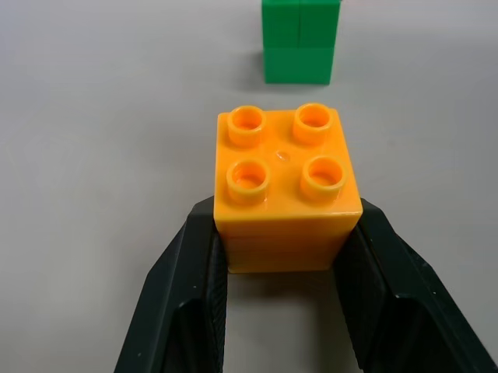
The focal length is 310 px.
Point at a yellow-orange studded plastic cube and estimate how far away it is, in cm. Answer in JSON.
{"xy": [288, 203], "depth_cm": 7.0}
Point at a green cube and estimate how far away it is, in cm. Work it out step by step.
Location: (288, 65)
Edges: (264, 66), (331, 66)
Size in the image = 331 − 264 = 67 px
Actual size ≈ 2.9 cm
Depth = focal length × actual size / size in the image = 310 × 2.9 / 67 = 13.4 cm
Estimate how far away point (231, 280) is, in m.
0.085
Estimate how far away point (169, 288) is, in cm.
6.1
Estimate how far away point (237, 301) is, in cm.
8.2
